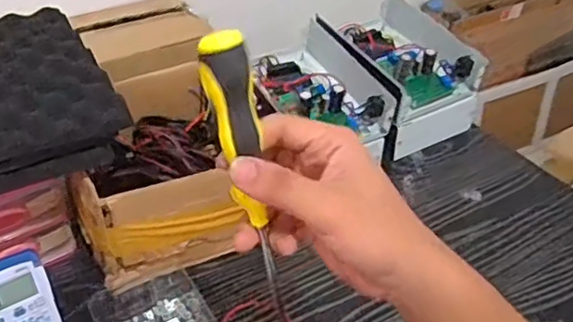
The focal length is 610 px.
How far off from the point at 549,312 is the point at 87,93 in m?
0.536

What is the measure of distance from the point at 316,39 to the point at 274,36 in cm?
105.2

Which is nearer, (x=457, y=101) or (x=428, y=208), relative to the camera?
(x=428, y=208)

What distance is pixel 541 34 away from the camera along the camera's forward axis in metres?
1.766

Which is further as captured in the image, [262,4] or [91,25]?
[262,4]

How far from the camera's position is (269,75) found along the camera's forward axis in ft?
2.757

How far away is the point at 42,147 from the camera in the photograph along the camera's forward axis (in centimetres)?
54.8

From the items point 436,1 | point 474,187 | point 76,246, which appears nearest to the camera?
point 76,246

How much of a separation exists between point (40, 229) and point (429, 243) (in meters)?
0.459

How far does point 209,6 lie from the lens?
1.860 meters

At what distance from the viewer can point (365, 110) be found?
30.82 inches

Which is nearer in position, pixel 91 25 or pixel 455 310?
pixel 455 310

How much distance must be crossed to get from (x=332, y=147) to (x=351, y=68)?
45.4cm

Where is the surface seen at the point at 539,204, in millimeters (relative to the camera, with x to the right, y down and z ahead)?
(313, 52, 799)

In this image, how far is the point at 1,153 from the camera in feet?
1.778

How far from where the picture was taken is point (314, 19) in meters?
0.878

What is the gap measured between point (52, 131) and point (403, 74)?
488 millimetres

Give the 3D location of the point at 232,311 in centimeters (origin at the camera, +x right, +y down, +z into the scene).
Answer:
(-5.6, 15.5, 63.6)

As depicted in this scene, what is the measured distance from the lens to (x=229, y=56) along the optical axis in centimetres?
33.5

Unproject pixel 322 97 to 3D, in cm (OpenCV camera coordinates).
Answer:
(4.5, -8.1, 77.8)

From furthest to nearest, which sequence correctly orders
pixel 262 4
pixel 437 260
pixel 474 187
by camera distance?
pixel 262 4 > pixel 474 187 > pixel 437 260

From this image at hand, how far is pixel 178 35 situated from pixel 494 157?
0.571m

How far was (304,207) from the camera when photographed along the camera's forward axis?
0.346 meters
